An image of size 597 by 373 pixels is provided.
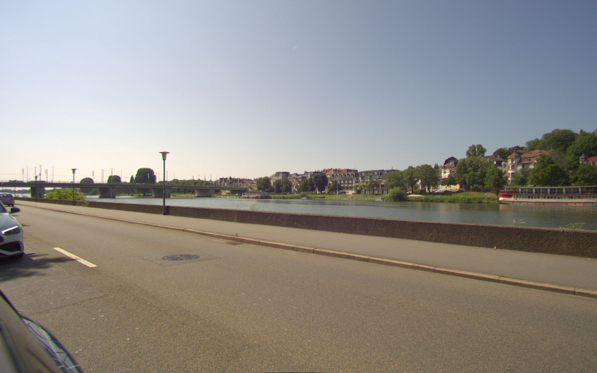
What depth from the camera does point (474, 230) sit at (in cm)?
823

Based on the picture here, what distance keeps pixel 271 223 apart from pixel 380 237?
5.00 meters

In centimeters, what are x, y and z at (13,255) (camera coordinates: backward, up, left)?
(-723, -159, 654)

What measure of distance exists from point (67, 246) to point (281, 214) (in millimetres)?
7266

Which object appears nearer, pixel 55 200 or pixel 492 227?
pixel 492 227

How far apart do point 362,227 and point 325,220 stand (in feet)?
4.99

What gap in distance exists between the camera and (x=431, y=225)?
8.87m

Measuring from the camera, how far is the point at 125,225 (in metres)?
15.1

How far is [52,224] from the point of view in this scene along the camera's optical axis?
49.1 feet

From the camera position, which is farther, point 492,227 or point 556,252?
point 492,227

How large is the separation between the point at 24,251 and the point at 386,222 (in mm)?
9999

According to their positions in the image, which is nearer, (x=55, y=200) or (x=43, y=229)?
(x=43, y=229)

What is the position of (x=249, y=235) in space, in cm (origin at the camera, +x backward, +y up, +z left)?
(-1097, -171, 156)

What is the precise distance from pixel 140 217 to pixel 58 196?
100 feet

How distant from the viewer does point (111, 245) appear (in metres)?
8.91

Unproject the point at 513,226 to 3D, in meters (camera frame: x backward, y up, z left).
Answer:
(-7.75, -0.99, -5.48)

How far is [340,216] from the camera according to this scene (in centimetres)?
1137

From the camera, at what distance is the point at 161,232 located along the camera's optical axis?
12520 mm

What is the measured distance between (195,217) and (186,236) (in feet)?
19.2

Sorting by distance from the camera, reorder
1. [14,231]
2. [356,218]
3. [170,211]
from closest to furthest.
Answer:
[14,231] < [356,218] < [170,211]

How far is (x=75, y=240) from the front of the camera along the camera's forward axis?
9771mm

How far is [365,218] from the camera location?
10521mm

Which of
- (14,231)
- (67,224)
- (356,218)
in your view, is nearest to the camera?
(14,231)
